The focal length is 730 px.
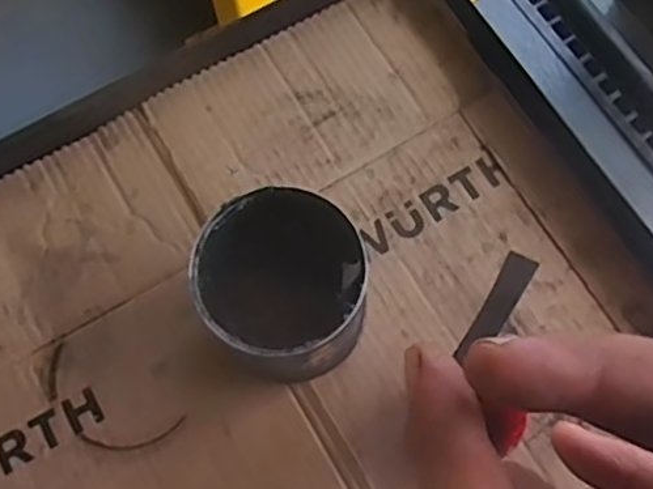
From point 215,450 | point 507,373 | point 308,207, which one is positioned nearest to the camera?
point 507,373

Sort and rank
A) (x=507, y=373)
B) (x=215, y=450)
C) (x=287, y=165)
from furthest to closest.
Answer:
(x=287, y=165) → (x=215, y=450) → (x=507, y=373)

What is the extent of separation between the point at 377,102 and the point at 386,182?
0.063m

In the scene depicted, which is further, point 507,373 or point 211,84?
point 211,84

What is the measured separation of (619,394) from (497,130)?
15.92 inches

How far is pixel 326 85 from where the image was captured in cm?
54.8

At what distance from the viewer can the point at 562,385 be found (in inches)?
5.94

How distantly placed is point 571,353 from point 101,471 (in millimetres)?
402

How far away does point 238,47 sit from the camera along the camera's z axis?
559 millimetres

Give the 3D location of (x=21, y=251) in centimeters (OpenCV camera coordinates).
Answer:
(-21.2, 0.5, 52.1)

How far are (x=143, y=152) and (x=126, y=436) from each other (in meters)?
0.200

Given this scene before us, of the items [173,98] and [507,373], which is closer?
[507,373]

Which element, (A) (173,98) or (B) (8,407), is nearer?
(B) (8,407)

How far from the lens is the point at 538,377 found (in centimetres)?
15.0

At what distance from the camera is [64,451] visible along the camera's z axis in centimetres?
48.7

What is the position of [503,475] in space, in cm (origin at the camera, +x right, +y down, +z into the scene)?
(3.7, 4.8, 15.2)

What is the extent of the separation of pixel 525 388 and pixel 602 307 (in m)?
0.373

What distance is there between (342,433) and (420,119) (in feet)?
0.762

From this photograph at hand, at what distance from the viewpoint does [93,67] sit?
180.8 cm

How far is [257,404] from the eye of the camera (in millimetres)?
490

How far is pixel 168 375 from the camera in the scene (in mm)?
499

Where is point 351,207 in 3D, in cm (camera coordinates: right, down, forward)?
(1.8, -2.7, 52.6)

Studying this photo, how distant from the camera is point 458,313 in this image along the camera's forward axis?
19.70 inches
